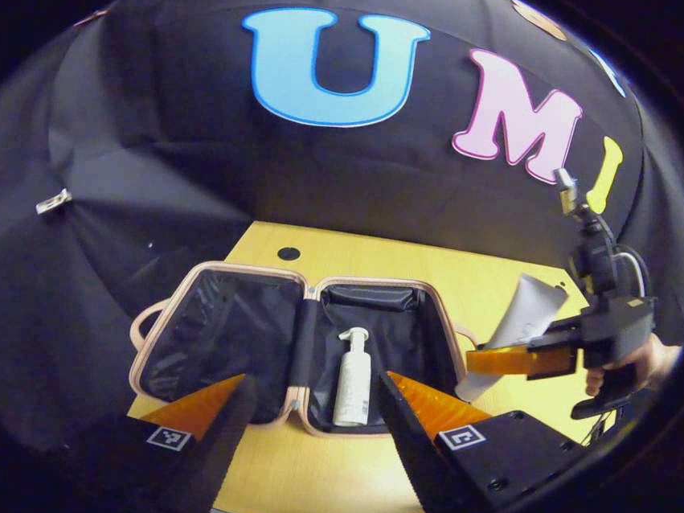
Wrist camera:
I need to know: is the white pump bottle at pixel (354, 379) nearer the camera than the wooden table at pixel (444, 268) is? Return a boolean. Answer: true
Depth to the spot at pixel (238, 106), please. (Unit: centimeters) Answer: Around 39.8 cm.
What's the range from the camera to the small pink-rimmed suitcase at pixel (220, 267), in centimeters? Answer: Close to 45.9 cm.
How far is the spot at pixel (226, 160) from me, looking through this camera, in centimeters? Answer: Its depth is about 50.4 cm.
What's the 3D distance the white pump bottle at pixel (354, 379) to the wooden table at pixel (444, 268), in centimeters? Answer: Just about 42.2 cm.
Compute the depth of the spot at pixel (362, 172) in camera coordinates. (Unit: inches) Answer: 20.5 in.
